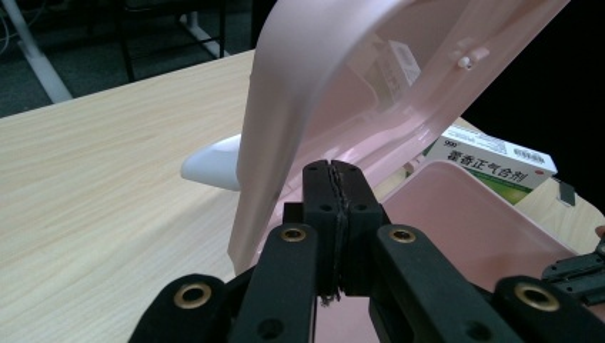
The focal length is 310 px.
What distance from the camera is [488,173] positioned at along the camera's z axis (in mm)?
379

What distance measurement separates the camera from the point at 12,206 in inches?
12.00

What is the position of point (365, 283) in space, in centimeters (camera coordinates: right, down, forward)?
(1.7, 3.0, 8.3)

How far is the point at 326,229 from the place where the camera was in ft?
0.268

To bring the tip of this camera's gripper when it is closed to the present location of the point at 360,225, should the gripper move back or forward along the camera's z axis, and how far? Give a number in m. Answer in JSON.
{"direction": "back", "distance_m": 0.033}

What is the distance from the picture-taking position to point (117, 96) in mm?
432

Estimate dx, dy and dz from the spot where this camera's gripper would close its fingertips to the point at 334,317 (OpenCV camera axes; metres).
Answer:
(0.021, 0.132, 0.180)

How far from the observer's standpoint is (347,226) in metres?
0.083

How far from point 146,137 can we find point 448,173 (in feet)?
1.160

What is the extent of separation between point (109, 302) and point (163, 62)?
1555mm

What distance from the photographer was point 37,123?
376 mm

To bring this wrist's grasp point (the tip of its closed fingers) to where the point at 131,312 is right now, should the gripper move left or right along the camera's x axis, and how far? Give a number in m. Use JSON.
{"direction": "left", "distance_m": 0.157}

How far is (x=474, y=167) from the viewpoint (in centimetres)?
37.9

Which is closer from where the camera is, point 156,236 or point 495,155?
point 156,236

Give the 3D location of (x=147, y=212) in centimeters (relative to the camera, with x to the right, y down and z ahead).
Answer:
(-16.5, 4.3, 32.8)

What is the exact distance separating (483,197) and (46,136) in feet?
1.563

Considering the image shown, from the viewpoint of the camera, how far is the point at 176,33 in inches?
69.01

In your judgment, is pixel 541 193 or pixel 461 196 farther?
pixel 541 193

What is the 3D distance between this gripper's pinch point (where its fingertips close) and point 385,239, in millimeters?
44

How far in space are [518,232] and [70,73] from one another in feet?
5.668

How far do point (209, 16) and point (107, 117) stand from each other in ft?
6.005

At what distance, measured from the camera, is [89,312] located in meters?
0.260

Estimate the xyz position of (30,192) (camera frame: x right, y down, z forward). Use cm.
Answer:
(-28.1, 2.1, 31.8)

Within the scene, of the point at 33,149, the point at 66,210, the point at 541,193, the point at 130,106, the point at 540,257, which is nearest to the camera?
the point at 540,257

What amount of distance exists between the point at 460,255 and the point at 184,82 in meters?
0.441

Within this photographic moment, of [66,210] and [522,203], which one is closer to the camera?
[66,210]

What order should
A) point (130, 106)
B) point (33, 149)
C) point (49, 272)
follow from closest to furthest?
1. point (49, 272)
2. point (33, 149)
3. point (130, 106)
